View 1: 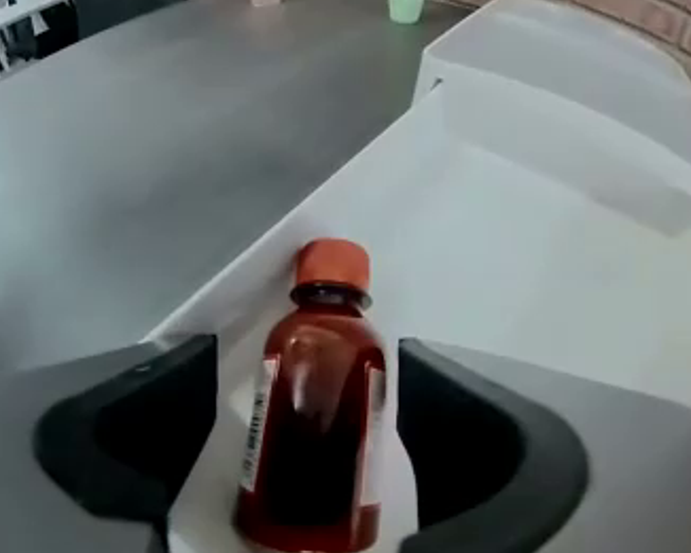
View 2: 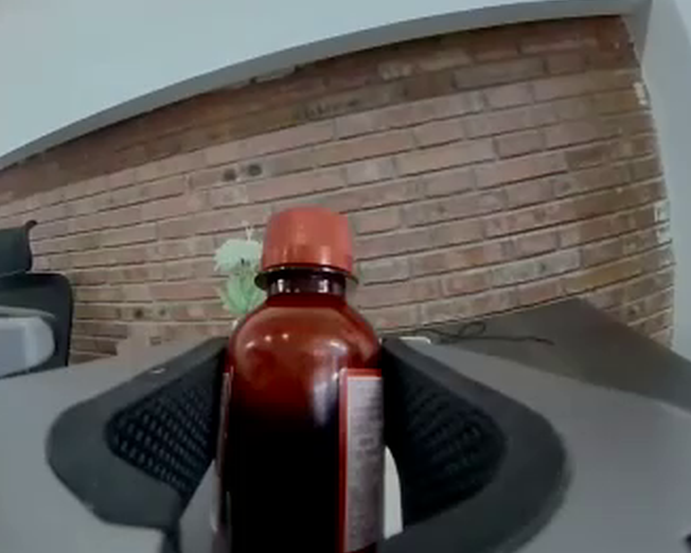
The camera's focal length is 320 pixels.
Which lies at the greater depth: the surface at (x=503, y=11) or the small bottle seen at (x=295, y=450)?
the surface at (x=503, y=11)
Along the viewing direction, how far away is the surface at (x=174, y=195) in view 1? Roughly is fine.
22 cm
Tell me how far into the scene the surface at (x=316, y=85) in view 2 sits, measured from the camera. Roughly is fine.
69 cm
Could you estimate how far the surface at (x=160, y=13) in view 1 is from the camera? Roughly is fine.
42 cm
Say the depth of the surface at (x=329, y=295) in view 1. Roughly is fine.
12 cm
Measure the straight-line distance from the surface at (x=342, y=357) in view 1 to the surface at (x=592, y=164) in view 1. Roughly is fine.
17 cm
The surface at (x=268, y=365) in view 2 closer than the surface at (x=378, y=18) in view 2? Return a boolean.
true
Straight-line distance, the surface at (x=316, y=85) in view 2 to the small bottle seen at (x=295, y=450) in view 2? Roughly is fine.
79 cm
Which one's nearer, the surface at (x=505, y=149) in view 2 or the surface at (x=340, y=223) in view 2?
the surface at (x=340, y=223) in view 2
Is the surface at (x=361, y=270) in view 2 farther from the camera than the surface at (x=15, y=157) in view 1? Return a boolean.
true
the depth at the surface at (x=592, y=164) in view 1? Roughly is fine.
15 cm
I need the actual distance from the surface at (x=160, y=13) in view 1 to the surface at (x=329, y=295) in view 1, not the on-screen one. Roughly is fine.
68 cm
